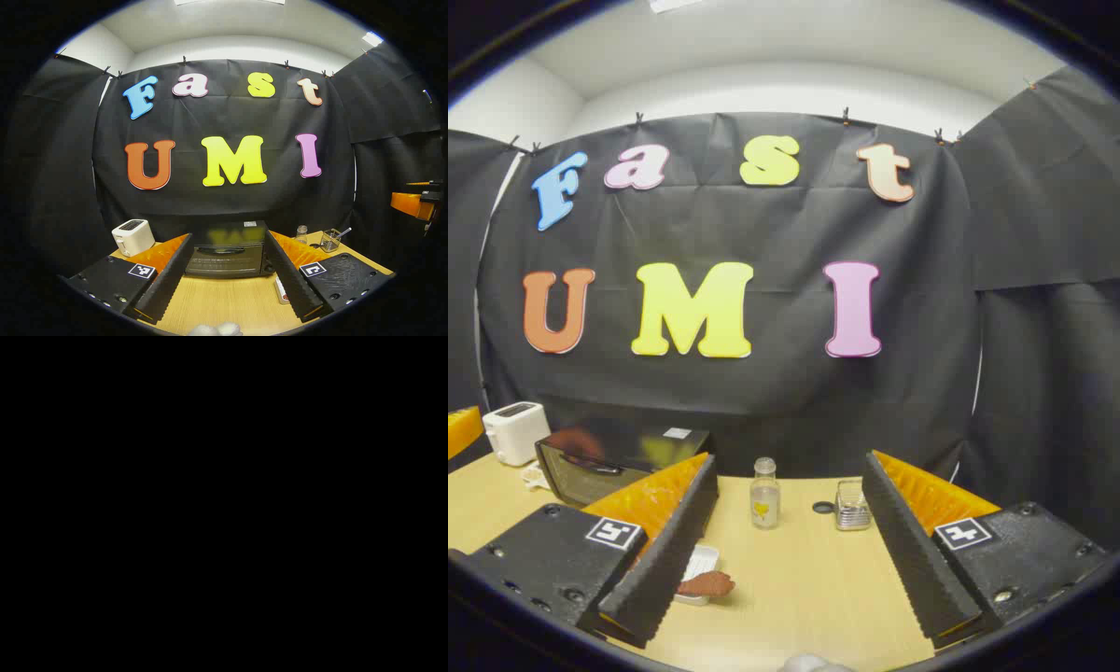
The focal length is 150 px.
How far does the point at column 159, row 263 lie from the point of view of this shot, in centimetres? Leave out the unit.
7.8

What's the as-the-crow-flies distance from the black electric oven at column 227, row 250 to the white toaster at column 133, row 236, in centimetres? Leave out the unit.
42.1

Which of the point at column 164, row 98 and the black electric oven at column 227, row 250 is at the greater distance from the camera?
point at column 164, row 98

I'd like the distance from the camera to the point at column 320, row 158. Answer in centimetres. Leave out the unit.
79.3

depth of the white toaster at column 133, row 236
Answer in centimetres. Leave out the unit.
48.5

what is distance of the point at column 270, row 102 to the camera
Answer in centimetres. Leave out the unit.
82.5

